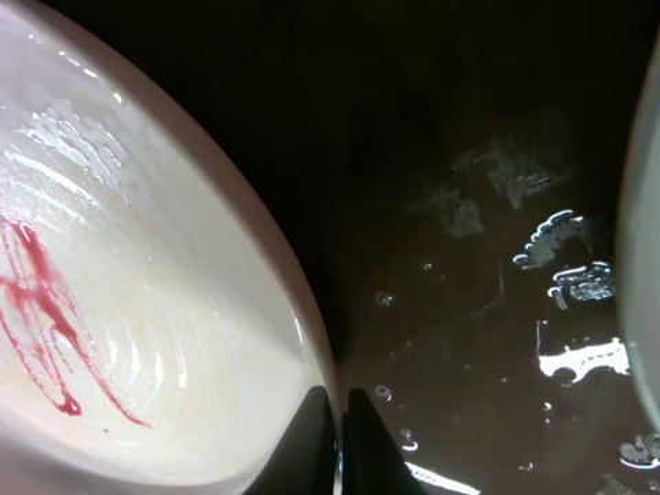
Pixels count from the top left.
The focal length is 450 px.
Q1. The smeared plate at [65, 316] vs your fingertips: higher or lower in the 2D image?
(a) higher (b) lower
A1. a

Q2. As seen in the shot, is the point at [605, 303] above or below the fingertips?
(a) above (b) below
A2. a

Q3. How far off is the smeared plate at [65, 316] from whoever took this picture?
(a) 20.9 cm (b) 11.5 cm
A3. b

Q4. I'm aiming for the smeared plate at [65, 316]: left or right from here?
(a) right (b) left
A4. b

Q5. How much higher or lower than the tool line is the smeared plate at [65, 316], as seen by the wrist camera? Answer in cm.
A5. Up 0.6 cm

